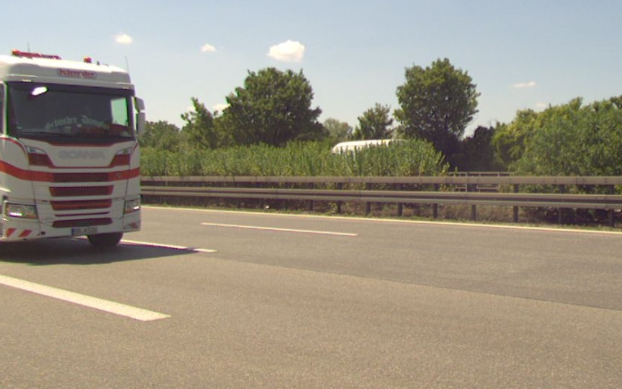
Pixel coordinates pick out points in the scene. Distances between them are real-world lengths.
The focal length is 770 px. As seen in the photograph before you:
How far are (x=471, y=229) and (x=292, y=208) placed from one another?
33.7ft

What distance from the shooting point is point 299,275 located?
431 inches

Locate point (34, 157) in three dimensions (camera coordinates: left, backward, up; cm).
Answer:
(529, -1568, 73)

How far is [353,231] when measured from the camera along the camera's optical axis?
17.9 metres

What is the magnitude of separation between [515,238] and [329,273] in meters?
5.73

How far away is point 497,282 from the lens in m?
9.72

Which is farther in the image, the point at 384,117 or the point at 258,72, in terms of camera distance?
the point at 258,72

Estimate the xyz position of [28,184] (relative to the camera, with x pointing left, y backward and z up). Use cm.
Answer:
(536, -1564, 21)

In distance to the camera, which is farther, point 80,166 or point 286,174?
point 286,174

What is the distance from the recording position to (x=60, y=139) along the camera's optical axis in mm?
16155

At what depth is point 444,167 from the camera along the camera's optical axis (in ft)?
75.5

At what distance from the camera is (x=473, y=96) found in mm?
49538

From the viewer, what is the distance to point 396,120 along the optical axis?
171ft

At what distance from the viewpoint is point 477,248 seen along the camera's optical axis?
1379 centimetres

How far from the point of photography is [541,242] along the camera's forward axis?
1434cm

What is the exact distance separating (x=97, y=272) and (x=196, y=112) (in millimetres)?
60316

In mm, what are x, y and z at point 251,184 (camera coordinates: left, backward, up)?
(1986, -27004, 364)

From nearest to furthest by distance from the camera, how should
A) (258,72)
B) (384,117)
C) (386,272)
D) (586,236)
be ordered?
(386,272), (586,236), (384,117), (258,72)

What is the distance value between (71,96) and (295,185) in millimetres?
10853

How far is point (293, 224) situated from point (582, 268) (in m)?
11.4

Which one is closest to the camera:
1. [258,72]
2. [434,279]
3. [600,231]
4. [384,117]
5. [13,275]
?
[434,279]

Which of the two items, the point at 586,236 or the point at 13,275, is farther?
the point at 586,236

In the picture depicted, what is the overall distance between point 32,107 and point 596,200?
1261 cm
